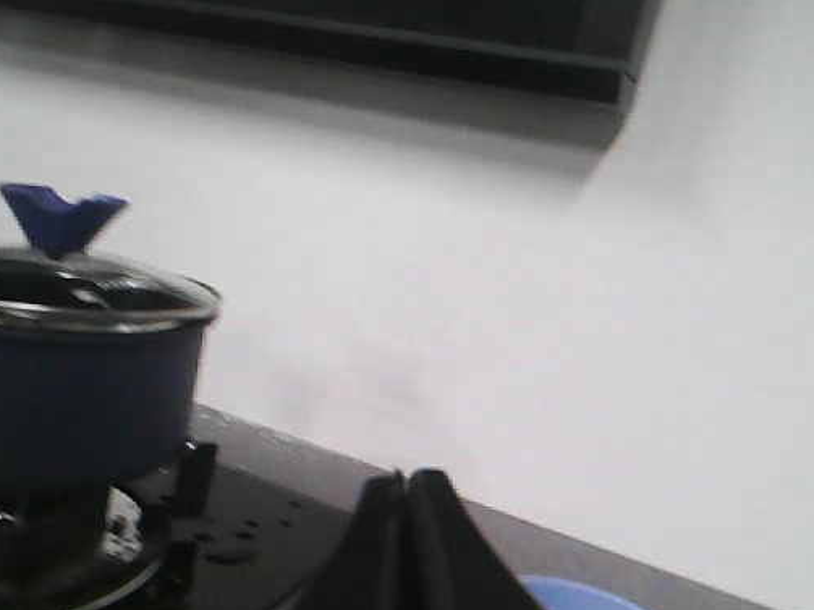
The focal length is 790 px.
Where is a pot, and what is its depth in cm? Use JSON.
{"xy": [42, 361], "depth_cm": 34.3}
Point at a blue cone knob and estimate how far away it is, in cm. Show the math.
Pixel: (60, 227)
Endpoints: (53, 258), (62, 197)
Apparent size = √((62 − 53)² + (258 − 197)²) = 62 px
True size ≈ 3.1 cm
Distance from the camera = focal length × true size ÷ apparent size = 790 × 3.1 ÷ 62 = 39.5 cm
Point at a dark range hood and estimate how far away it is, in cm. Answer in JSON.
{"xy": [546, 18], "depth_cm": 51.1}
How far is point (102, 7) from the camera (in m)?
0.64
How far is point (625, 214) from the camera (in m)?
0.55
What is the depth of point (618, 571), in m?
0.54
